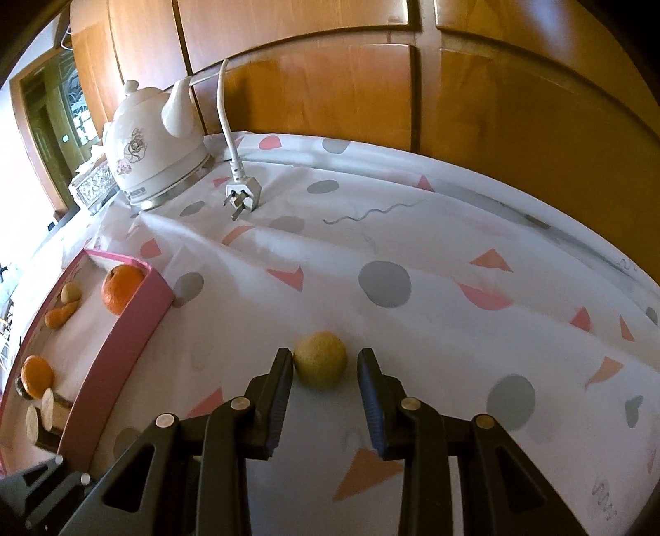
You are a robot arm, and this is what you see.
Q: Range to the surface at [220, 246] in mm?
A: Approximately 175mm.
Q: How far does the surface at [225, 153] lie from the point of view of this shot in mm?
A: Approximately 317mm.
Q: Camera-to-surface at [340, 184] range in mm?
A: Approximately 231mm.
